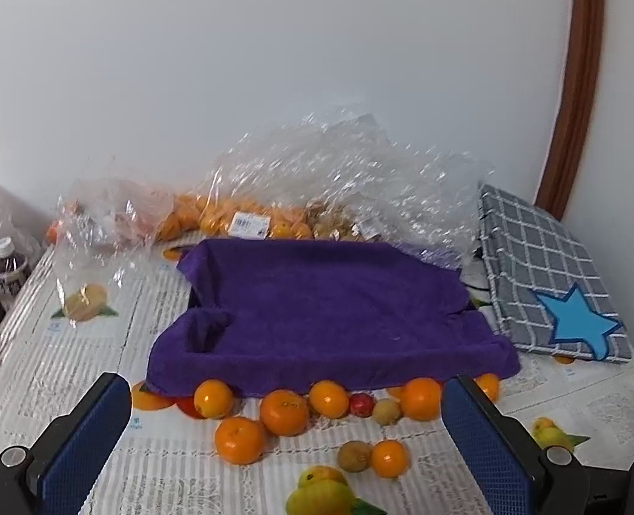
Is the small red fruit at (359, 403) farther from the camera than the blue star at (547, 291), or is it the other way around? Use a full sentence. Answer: Between the small red fruit at (359, 403) and the blue star at (547, 291), the greater distance from the camera belongs to the blue star.
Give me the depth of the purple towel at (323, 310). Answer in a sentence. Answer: The distance from the camera to the purple towel at (323, 310) comes out to 17.2 inches.
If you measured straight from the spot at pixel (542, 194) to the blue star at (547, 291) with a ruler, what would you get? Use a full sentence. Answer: The blue star at (547, 291) lies at a distance from the spot at pixel (542, 194) of about 13.9 inches.
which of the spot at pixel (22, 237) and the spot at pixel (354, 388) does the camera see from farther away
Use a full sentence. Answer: Between the spot at pixel (22, 237) and the spot at pixel (354, 388), the one lying at greater depth is the spot at pixel (22, 237).
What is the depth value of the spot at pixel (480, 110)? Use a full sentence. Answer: In camera coordinates, the spot at pixel (480, 110) has a depth of 24.8 inches.
